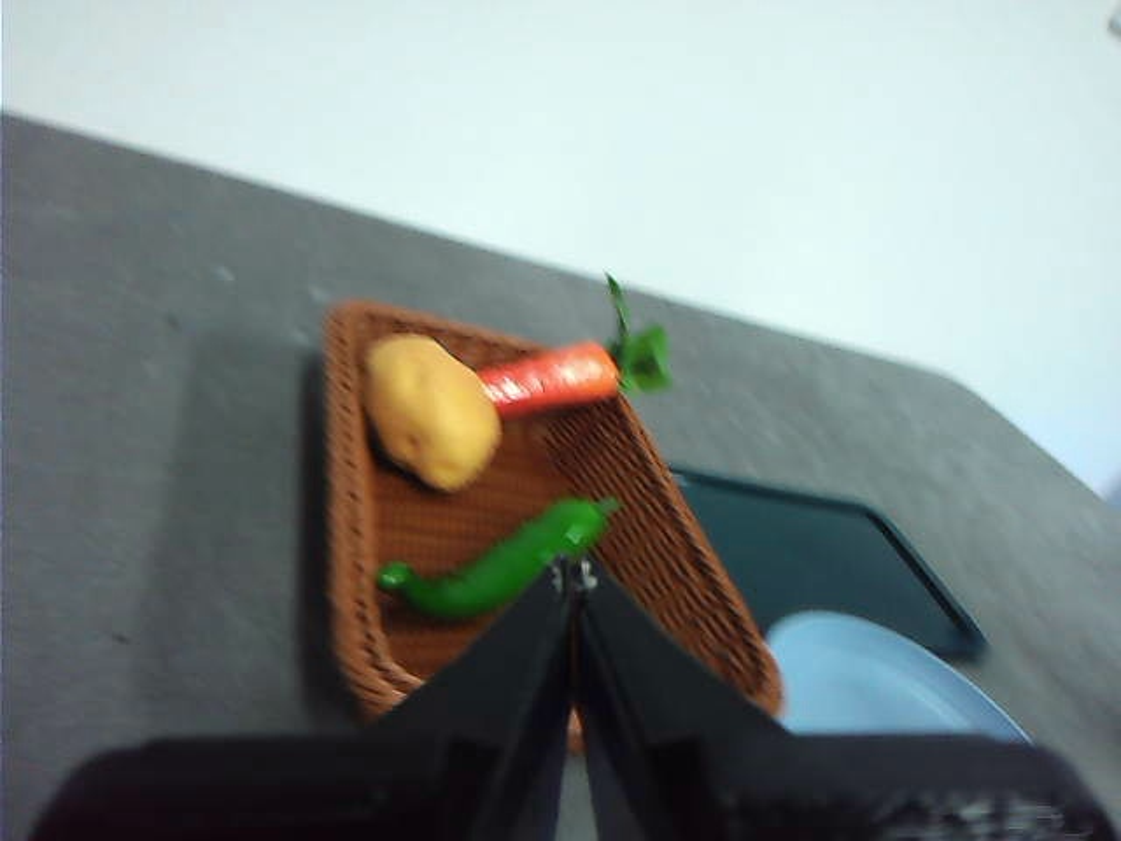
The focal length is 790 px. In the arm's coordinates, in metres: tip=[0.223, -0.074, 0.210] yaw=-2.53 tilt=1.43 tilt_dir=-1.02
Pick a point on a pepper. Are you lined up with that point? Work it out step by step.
Pepper: pixel (493, 565)
Going straight down, the gripper lands: below the image
Offset right in the image ≈ 0.026 m
Offset up in the image ≈ 0.199 m
Image right, in the arm's axes = (cos(yaw), sin(yaw)) = (cos(-2.53), sin(-2.53)) = (-0.819, -0.574)
Image up, in the arm's axes = (-sin(yaw), cos(yaw)) = (0.574, -0.819)
Move = offset right × image right + offset up × image up = 0.026 × (-0.819, -0.574) + 0.199 × (0.574, -0.819) = (0.093, -0.178) m
New position = tip + move = (0.223, -0.074) + (0.093, -0.178) = (0.316, -0.252) m
Length of the move = √(0.093² + (-0.178)²) = 0.201 m
Lined up (within 0.02 m)? 0.201 ≥ 0.02, so no
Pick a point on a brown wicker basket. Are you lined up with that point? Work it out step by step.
Brown wicker basket: pixel (652, 528)
Going straight down, the gripper lands: below the image
Offset right in the image ≈ 0.112 m
Offset up in the image ≈ 0.260 m
Image right, in the arm's axes = (cos(yaw), sin(yaw)) = (cos(-2.53), sin(-2.53)) = (-0.819, -0.574)
Image up, in the arm's axes = (-sin(yaw), cos(yaw)) = (0.574, -0.819)
Move = offset right × image right + offset up × image up = 0.112 × (-0.819, -0.574) + 0.260 × (0.574, -0.819) = (0.058, -0.277) m
New position = tip + move = (0.223, -0.074) + (0.058, -0.277) = (0.281, -0.351) m
Length of the move = √(0.058² + (-0.277)²) = 0.283 m
Lined up (within 0.02 m)? 0.283 ≥ 0.02, so no
